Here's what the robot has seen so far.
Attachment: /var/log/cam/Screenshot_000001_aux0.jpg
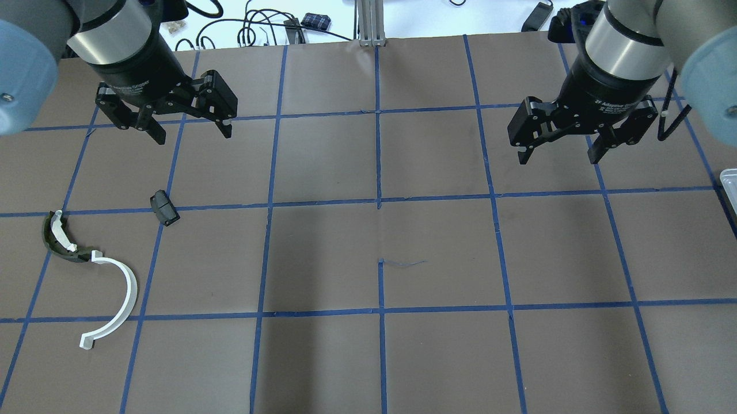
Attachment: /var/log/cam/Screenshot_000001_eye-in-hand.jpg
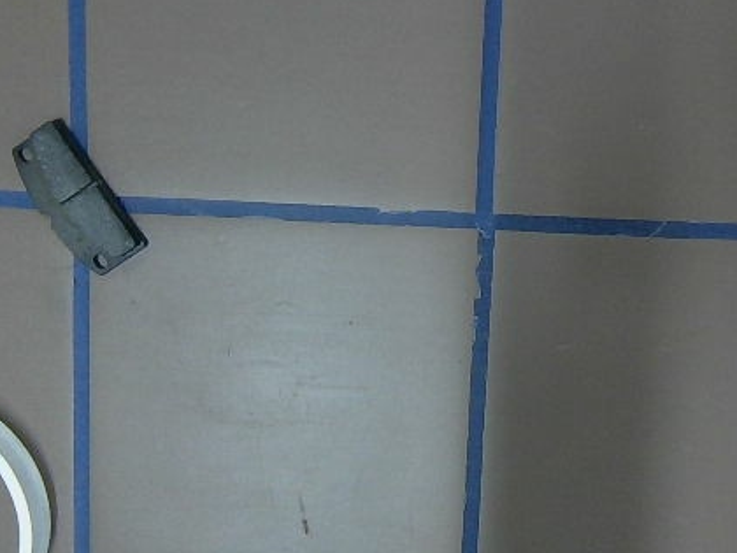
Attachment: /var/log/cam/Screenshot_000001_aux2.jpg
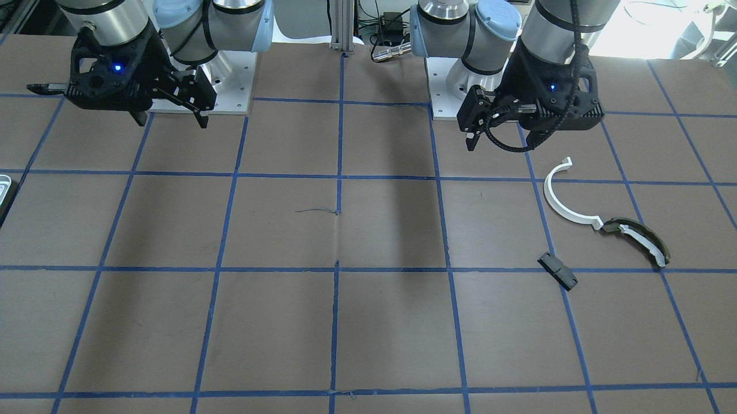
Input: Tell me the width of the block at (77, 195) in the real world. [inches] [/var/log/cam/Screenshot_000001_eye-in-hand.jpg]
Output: roughly 1.6 in
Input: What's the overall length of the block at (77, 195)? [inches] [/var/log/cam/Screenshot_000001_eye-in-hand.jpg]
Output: It measures roughly 3.5 in.
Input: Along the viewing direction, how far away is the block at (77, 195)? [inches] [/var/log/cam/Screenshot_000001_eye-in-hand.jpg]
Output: It's about 18.5 in away.
